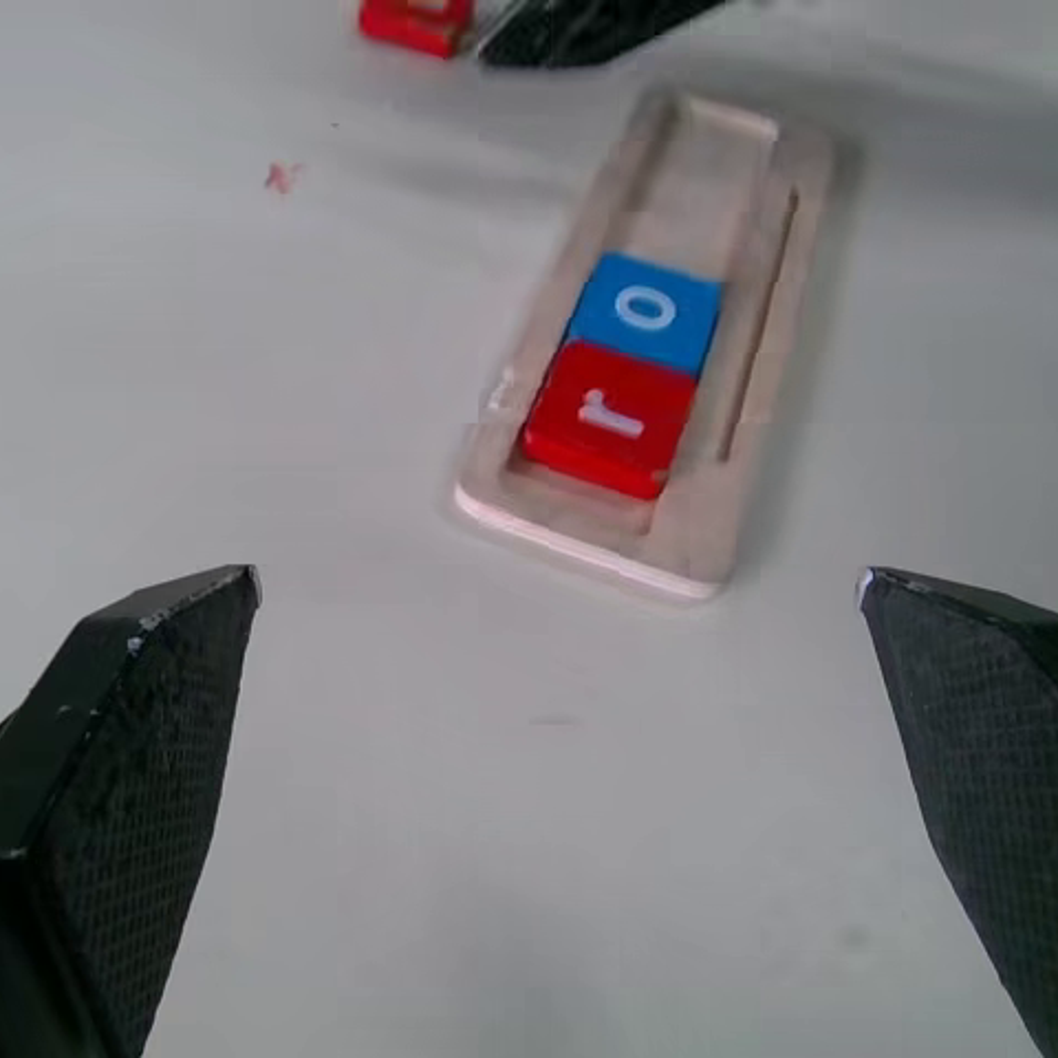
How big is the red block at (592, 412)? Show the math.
Actual size ~ 3.1 cm
Edge pixels: (539, 395), (677, 441)
Size in pixels = sqrt((677 - 539)**2 + (441 - 395)**2) = 145 px
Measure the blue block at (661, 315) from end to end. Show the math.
Actual size ~ 3.1 cm
Edge pixels: (584, 292), (712, 331)
Size in pixels = sqrt((712 - 584)**2 + (331 - 292)**2) = 134 px
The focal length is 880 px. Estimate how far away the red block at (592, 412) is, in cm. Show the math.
Distance from the camera = focal length * actual size / size in pixels = 880 * 3.1 / 145 = 18.8 cm
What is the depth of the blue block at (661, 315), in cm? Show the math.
Distance from the camera = focal length * actual size / size in pixels = 880 * 3.1 / 134 = 20.4 cm
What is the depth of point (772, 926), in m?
0.142
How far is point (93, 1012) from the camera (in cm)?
6.3
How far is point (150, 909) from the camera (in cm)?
7.1
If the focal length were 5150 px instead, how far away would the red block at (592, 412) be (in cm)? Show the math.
Distance from the camera = focal length * actual size / size in pixels = 5150 * 3.1 / 145 = 110.1 cm
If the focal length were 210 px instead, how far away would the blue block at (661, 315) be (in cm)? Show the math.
Distance from the camera = focal length * actual size / size in pixels = 210 * 3.1 / 134 = 4.9 cm
